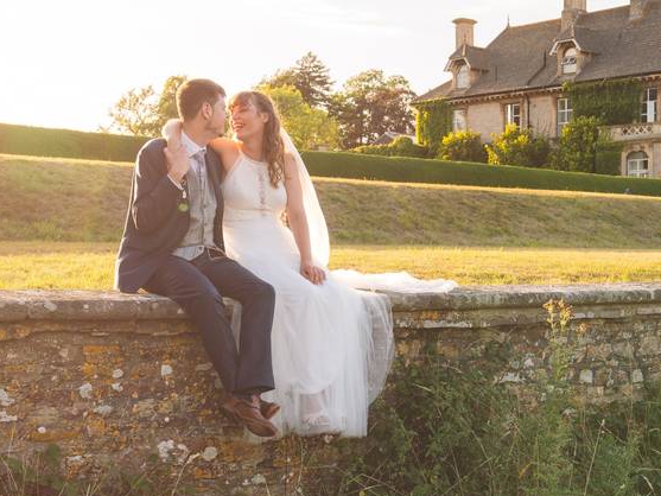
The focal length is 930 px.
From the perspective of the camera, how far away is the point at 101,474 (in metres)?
4.55

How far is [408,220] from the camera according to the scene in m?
18.4

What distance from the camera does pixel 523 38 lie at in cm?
4913

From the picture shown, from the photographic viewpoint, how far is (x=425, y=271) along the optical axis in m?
9.96

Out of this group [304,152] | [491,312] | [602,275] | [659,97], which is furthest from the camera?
[659,97]

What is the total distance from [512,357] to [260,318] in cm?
216

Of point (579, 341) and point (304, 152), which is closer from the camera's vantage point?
point (579, 341)

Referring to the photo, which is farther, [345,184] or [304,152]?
[304,152]

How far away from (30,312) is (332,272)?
2173 millimetres

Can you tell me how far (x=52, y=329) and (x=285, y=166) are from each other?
5.78ft

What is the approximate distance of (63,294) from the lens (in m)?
4.54

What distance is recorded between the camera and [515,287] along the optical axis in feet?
21.2

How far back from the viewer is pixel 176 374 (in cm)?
480

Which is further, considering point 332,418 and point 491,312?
point 491,312

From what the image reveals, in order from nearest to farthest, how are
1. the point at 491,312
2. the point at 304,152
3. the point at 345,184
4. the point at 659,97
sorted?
the point at 491,312, the point at 345,184, the point at 304,152, the point at 659,97

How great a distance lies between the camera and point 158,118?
6114 centimetres

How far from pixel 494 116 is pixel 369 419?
43275 mm

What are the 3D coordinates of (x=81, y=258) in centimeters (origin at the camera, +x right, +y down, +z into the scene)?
(-270, 11, 991)

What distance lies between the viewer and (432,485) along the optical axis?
211 inches

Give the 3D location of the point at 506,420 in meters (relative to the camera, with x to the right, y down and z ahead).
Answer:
(1.03, 1.02, 5.62)

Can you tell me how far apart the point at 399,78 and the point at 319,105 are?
674 cm

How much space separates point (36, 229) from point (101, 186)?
256 centimetres

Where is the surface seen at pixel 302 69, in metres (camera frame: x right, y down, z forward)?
(-2.26, -14.09, 73.03)
